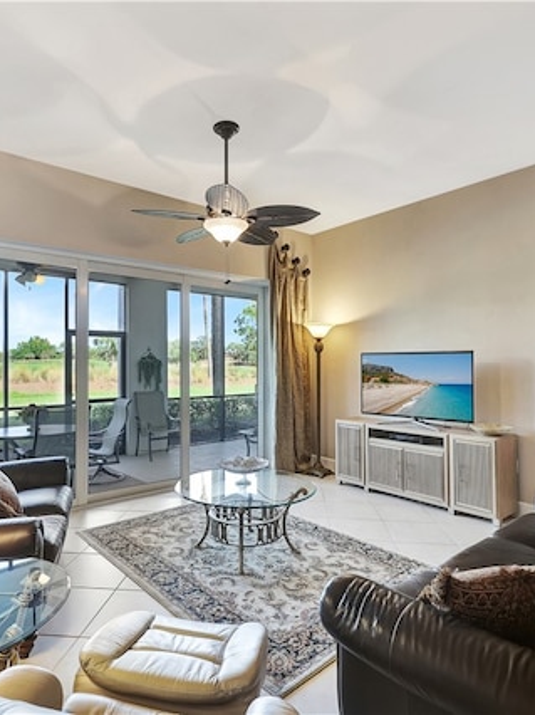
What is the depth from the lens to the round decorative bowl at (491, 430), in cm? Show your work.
Opposite edges: (470, 427), (512, 432)
Physical size across the view ≈ 35.9 cm
Apparent size = sqrt((512 - 470)^2 + (432 - 427)^2) = 42 px
Focal length ≈ 450 px
Depth = focal length * physical size / apparent size = 450 * 35.9 / 42 = 384.6 cm
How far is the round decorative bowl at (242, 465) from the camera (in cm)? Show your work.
Opposite edges: (221, 464), (270, 464)
Physical size across the view ≈ 36.7 cm
Apparent size = 270 - 221 = 49 px
Depth = focal length * physical size / apparent size = 450 * 36.7 / 49 = 337.0 cm
